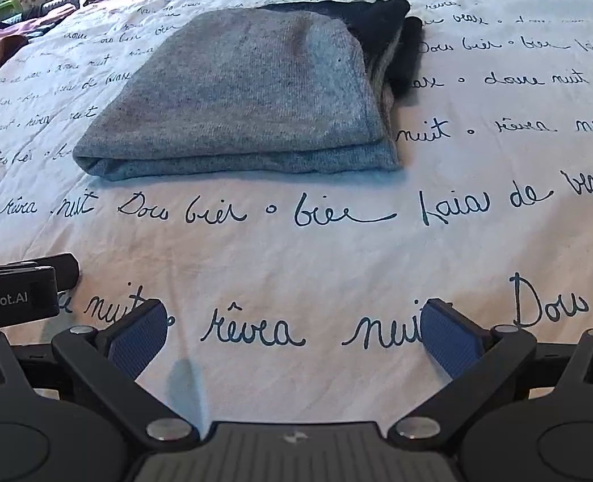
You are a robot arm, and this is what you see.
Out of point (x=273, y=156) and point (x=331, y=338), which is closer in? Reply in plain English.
Point (x=331, y=338) is closest.
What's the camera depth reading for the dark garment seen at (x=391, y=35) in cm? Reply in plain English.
The dark garment seen at (x=391, y=35) sits about 29.1 cm away.
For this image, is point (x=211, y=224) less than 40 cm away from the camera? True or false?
True
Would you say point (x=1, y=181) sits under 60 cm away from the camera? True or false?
True
